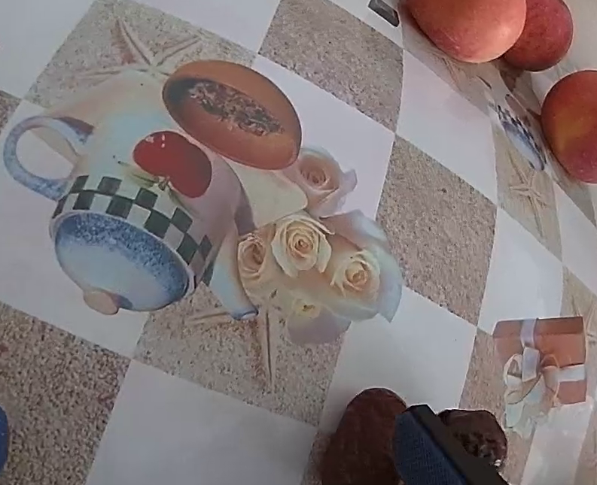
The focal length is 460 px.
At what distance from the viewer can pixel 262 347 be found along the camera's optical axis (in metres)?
0.143

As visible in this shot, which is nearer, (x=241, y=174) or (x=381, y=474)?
(x=381, y=474)

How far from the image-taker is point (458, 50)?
0.235 m

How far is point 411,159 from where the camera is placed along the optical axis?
194mm

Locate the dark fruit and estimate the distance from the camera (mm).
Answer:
(363,462), 126 mm

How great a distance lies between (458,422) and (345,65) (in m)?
0.149

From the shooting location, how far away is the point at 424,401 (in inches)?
6.66

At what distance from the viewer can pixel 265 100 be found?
167 mm

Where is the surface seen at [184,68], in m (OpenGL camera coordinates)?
(-0.039, 0.063, -0.155)

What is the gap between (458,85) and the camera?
0.239 metres

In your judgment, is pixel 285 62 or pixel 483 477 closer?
pixel 483 477

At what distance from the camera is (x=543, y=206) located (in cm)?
24.5

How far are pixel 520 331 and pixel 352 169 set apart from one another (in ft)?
0.381

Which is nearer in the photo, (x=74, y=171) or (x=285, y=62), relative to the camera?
(x=74, y=171)

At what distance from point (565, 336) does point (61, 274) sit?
0.247m

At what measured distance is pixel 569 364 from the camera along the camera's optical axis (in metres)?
0.224

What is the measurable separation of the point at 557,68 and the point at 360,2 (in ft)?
0.776

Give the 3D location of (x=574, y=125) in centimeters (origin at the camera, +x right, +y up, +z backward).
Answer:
(18.4, 7.6, -25.7)
